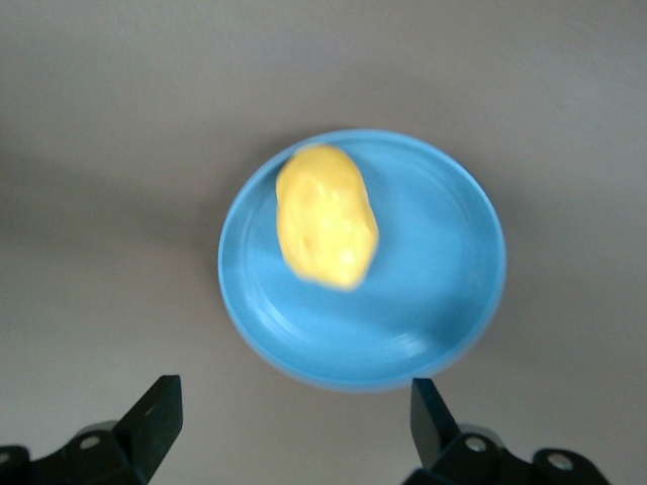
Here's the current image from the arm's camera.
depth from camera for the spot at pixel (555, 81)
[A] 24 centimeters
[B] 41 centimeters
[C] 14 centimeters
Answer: [A] 24 centimeters
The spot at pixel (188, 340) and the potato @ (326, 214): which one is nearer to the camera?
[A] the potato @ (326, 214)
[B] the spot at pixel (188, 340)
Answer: [A] the potato @ (326, 214)
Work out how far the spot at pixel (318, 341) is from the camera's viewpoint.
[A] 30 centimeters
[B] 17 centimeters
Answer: [A] 30 centimeters
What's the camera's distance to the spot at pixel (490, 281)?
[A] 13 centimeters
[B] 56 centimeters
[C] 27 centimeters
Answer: [C] 27 centimeters
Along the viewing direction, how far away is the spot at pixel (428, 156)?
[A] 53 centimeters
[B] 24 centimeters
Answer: [B] 24 centimeters
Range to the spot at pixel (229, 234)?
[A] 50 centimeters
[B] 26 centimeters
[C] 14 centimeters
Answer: [B] 26 centimeters
